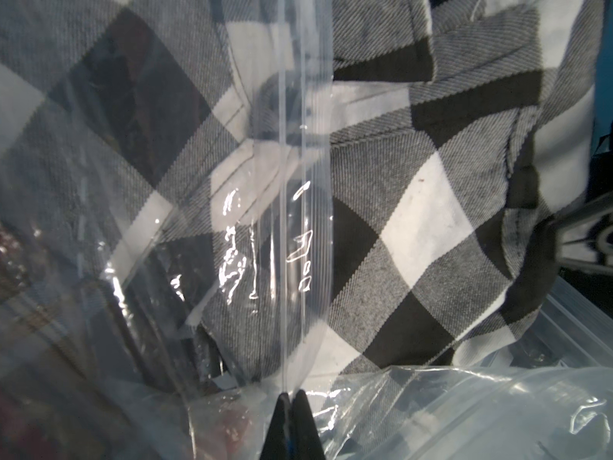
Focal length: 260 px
**Question:** Give me the range from the camera to pixel <255, 68>. Measure in meters.
**Answer:** 0.087 meters

**Question:** Estimate depth: pixel <178, 234>. Measure in meters.
**Answer:** 0.097 meters

**Question:** Is pixel <254, 94> nearer the camera than pixel <479, 202>, or is it the reverse?
**Answer:** pixel <254, 94>

